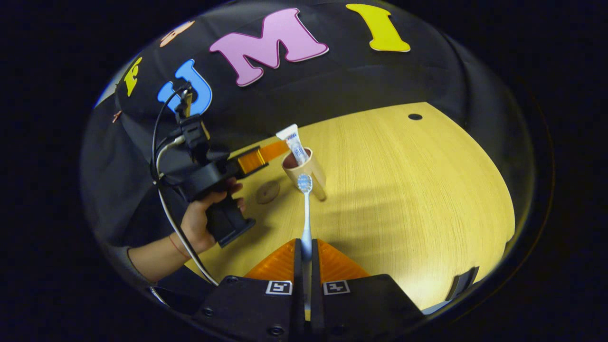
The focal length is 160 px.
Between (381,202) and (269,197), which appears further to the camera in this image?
(269,197)

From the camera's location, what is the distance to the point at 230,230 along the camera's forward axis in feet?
0.64

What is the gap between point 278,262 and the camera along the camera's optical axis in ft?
0.31

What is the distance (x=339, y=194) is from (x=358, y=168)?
88 millimetres

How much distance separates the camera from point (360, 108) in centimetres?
52.5

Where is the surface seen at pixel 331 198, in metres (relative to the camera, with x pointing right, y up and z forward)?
(0.060, -0.057, 0.324)

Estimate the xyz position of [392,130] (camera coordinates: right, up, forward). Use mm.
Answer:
(268, 156, 390)

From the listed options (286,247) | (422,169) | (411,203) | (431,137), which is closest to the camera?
(286,247)

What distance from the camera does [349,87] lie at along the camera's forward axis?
445 millimetres

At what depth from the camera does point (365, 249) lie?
0.691ft

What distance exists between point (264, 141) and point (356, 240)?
0.65 m

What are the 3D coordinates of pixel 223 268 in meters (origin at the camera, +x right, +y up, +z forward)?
(-0.216, -0.281, 0.291)

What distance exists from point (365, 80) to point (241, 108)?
510mm

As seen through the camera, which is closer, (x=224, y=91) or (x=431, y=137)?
(x=431, y=137)

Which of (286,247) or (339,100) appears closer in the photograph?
(286,247)

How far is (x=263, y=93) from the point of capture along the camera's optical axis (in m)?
0.50

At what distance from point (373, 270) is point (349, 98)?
59.2 cm

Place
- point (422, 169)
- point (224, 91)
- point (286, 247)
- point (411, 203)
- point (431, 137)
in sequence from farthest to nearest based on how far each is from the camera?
point (224, 91) → point (431, 137) → point (422, 169) → point (411, 203) → point (286, 247)

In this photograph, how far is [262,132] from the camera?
688 millimetres

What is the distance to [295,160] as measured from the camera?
367 mm

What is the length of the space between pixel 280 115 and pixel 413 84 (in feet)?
1.89

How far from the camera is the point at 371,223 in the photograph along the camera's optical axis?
0.24 metres

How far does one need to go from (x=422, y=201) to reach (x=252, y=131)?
729 mm
